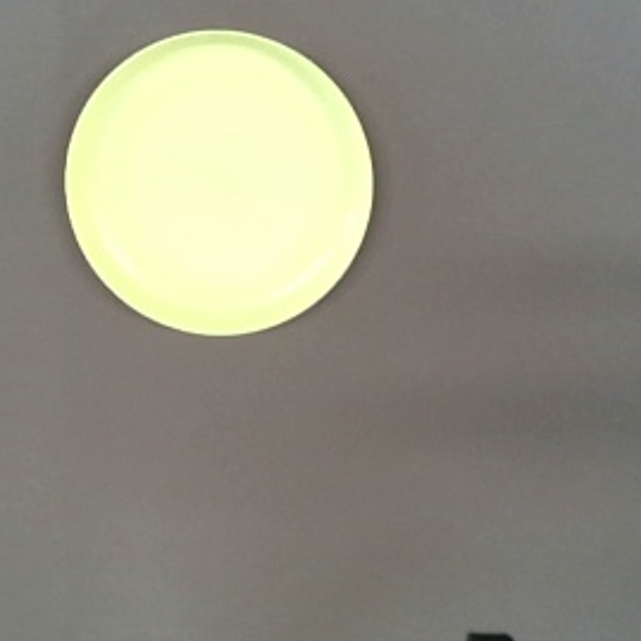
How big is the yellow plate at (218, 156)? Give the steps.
Real span ~ 18.4 cm
Edges: (65, 183), (370, 183)
Span in the image = 370 - 65 = 305 px
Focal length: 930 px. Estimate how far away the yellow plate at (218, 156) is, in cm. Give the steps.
Depth = focal length * real span / span in the image = 930 * 18.4 / 305 = 56.1 cm
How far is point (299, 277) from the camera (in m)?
0.58
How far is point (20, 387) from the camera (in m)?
0.61
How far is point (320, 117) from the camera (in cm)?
55.2
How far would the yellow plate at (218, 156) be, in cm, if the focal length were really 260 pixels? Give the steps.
Depth = focal length * real span / span in the image = 260 * 18.4 / 305 = 15.7 cm
